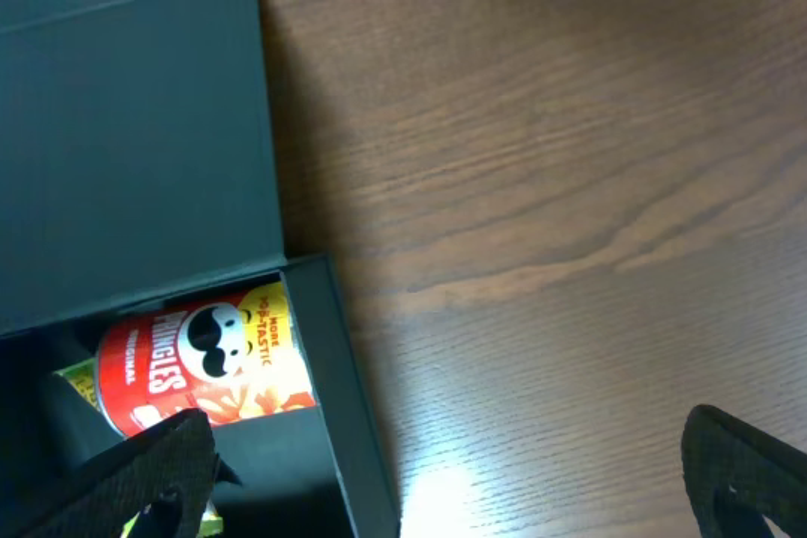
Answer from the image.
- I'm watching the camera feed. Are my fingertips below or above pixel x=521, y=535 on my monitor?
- above
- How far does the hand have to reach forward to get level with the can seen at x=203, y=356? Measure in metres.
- 0.115 m
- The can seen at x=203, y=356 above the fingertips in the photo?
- yes
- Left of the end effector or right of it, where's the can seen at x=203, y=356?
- left
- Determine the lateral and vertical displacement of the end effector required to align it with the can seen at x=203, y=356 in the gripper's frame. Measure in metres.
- 0.112 m left, 0.061 m down
